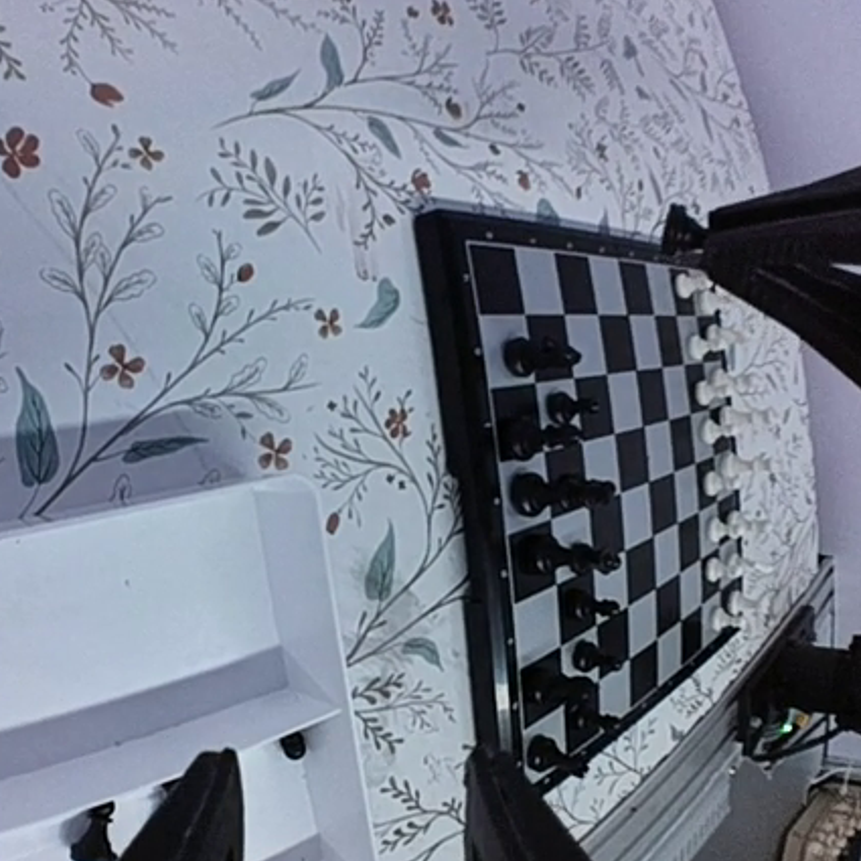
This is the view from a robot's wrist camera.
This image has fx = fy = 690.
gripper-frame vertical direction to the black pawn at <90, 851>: down
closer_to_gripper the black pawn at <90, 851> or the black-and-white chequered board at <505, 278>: the black pawn
